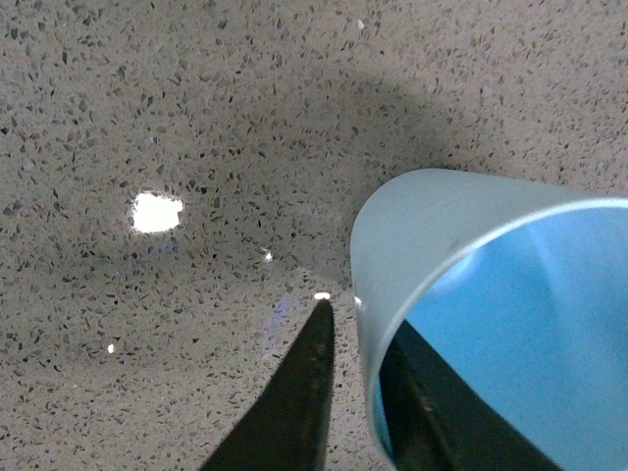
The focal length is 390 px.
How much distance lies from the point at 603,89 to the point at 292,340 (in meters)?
0.167

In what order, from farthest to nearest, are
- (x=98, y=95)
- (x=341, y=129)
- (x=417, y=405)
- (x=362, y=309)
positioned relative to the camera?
(x=341, y=129) → (x=98, y=95) → (x=362, y=309) → (x=417, y=405)

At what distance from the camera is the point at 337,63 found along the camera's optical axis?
13.4 centimetres

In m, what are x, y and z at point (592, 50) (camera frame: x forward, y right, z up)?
(0.158, 0.113, 0.078)

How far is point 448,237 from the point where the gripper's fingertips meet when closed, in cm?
3.6

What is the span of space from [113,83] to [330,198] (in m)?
0.079

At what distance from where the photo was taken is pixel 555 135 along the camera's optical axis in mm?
163

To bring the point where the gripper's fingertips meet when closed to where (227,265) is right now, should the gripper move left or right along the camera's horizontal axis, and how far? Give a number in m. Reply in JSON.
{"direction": "left", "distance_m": 0.041}

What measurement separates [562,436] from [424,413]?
6.2 centimetres

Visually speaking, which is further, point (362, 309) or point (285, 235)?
point (285, 235)

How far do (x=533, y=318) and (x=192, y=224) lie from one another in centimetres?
12.0

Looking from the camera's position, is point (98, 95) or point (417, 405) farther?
point (98, 95)

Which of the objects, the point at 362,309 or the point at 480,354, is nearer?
the point at 362,309

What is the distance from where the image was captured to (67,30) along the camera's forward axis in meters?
0.113

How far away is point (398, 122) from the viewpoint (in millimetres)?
144

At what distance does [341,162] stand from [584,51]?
111 millimetres

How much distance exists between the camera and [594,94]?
0.163m

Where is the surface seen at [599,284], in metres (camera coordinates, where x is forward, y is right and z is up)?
(0.109, 0.081, -0.012)

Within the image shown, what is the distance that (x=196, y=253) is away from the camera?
0.138 m

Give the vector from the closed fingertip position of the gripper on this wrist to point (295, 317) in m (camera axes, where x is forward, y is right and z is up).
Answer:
(0.053, -0.017, -0.012)

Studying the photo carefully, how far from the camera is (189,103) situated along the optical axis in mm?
126

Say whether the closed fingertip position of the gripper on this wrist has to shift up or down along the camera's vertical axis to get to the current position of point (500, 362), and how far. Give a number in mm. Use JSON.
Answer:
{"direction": "down", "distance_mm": 21}

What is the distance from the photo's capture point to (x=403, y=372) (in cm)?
7.6

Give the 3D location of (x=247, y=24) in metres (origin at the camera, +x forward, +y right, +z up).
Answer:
(0.124, -0.021, 0.069)

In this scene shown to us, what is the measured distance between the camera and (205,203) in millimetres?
135

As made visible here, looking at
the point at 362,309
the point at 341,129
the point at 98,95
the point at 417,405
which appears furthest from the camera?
the point at 341,129

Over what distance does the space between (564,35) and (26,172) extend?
20.0 centimetres
